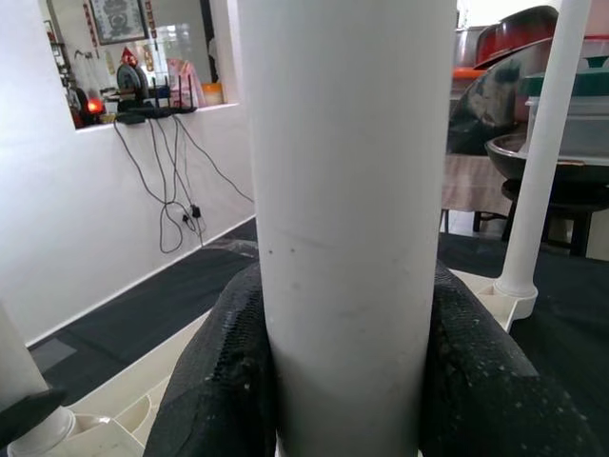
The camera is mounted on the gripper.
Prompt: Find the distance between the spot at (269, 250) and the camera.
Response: approximately 6.2 cm

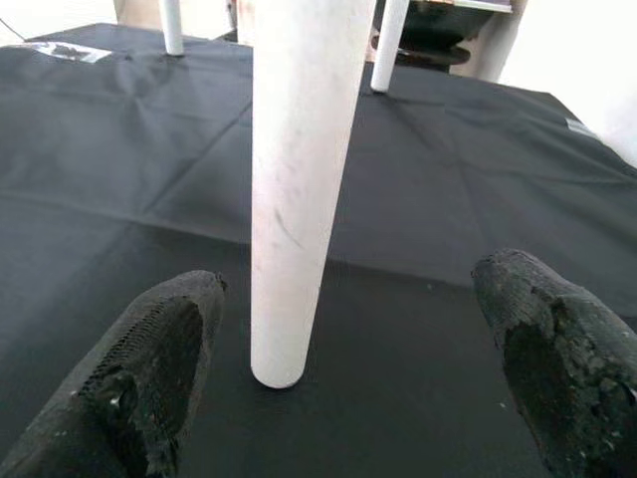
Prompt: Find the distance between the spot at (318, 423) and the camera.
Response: approximately 20.3 cm

